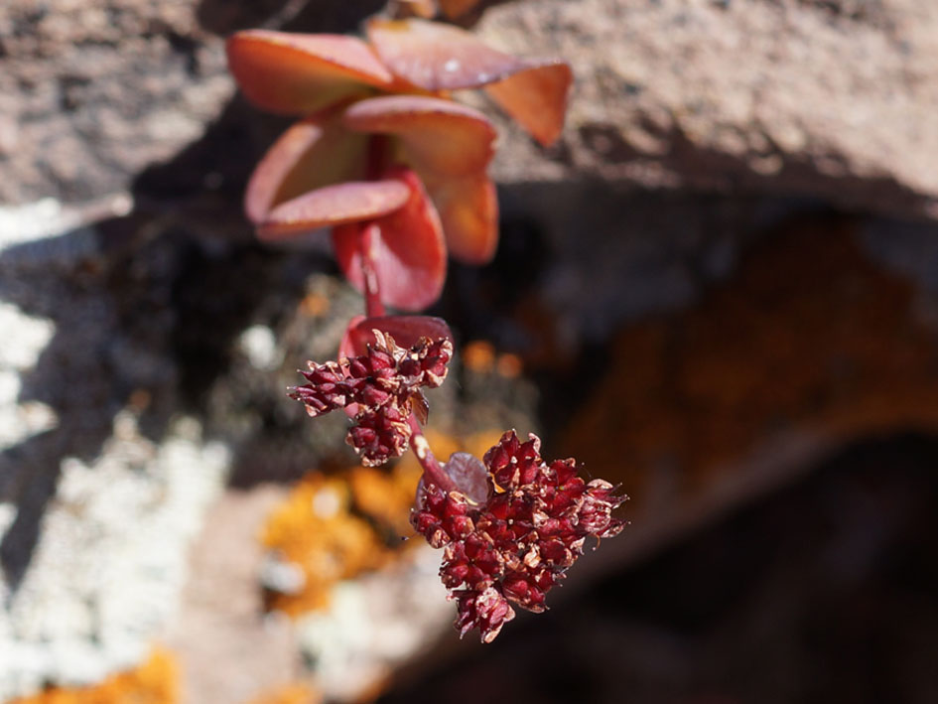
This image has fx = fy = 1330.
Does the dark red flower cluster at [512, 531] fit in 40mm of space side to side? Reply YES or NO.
YES.

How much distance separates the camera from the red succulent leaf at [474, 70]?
~123mm.

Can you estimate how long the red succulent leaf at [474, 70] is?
~20mm.

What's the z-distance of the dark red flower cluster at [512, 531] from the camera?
~107mm.

